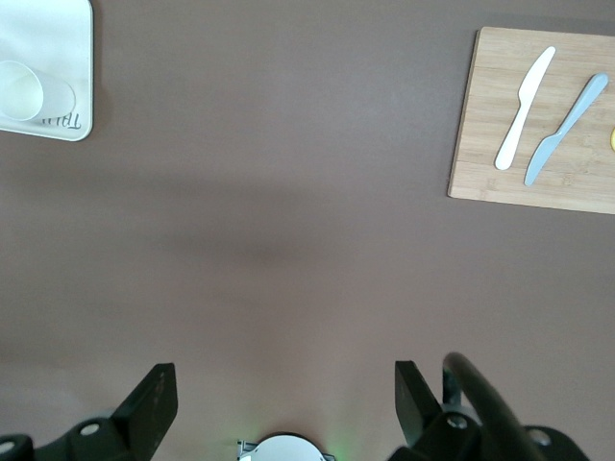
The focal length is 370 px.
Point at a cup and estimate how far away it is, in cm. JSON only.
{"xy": [33, 95], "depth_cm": 56.3}
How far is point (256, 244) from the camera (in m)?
0.614
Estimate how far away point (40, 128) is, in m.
0.581
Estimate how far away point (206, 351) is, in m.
0.667
